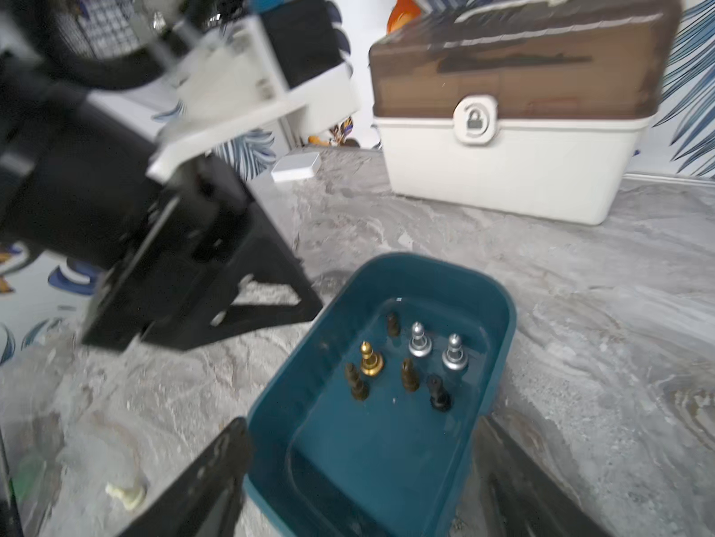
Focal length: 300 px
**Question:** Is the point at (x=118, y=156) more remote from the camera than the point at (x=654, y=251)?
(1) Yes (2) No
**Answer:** (2) No

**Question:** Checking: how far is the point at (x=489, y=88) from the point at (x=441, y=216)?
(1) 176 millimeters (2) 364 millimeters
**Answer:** (1) 176 millimeters

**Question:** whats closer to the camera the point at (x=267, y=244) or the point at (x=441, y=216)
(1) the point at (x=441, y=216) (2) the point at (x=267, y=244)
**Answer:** (2) the point at (x=267, y=244)

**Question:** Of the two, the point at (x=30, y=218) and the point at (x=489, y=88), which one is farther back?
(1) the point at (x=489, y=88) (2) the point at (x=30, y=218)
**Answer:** (1) the point at (x=489, y=88)

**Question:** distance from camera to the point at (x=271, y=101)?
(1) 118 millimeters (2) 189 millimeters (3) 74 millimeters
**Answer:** (1) 118 millimeters

